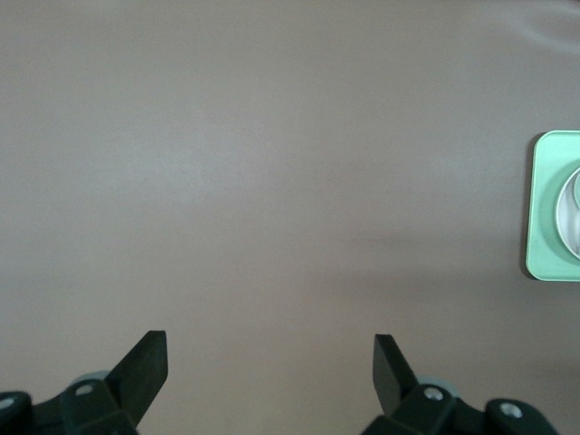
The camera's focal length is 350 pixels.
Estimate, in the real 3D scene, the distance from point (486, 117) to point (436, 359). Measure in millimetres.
I'd say 447 mm.
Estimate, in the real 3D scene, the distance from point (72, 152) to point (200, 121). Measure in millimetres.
I'd say 241 mm.
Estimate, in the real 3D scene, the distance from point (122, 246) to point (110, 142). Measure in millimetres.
I'd say 188 mm.
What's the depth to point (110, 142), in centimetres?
It's 63 cm away.
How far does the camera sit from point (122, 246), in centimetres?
The depth is 64 cm.
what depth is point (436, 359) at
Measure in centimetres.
Estimated at 64 cm.
